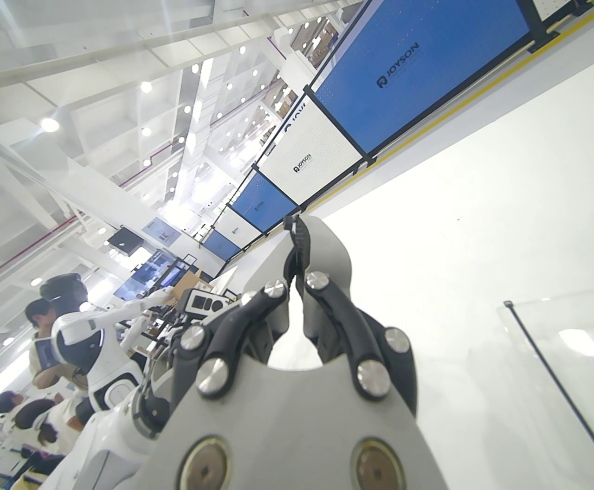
### Estimate the true distance between the spot at pixel (472,107) and the spot at pixel (178,140).
around 7.79 meters

### Distance from the spot at pixel (240,32) to the spot at pixel (93,142)?
around 4.98 meters

### Which one's nearer, the spot at pixel (240,32) or the spot at pixel (472,107)?
the spot at pixel (472,107)

